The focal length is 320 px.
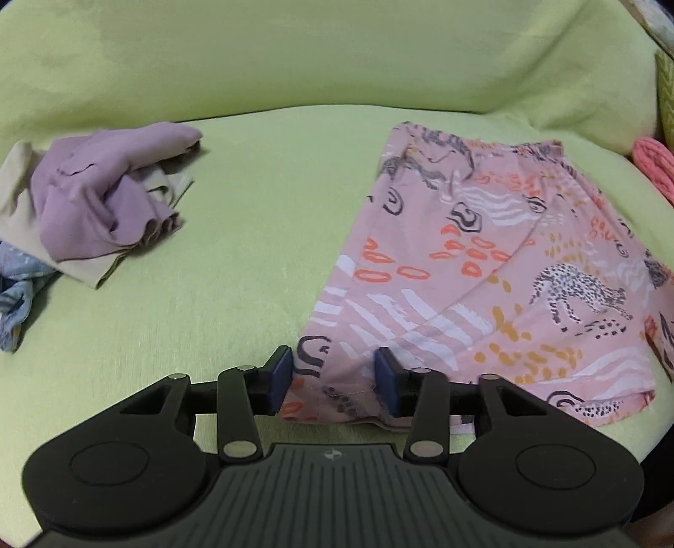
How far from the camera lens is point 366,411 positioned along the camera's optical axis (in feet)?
0.52

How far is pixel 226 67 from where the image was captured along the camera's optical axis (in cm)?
42.1

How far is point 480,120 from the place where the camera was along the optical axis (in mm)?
555

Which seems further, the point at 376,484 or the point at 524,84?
the point at 524,84

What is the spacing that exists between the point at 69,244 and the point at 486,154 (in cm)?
48.6

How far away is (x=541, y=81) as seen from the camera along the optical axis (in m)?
0.51

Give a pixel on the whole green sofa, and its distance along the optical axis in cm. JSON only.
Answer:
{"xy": [252, 261], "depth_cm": 25.9}

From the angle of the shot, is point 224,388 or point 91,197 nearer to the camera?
point 224,388

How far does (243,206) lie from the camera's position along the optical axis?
30.5cm

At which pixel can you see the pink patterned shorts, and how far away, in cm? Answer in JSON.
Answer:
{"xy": [484, 261], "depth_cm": 24.6}

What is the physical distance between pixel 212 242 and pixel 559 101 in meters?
0.82

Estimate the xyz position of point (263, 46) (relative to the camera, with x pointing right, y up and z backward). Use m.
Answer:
(-0.120, 0.397, -0.408)

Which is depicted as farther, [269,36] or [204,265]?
[269,36]

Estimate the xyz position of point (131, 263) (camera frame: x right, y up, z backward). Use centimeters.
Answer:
(-19.0, 2.0, -25.1)

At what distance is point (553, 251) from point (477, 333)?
0.487 feet

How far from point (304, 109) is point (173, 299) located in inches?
16.72

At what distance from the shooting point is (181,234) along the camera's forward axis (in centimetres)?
27.6

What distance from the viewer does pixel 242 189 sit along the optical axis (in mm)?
326

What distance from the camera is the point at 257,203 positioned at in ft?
1.01
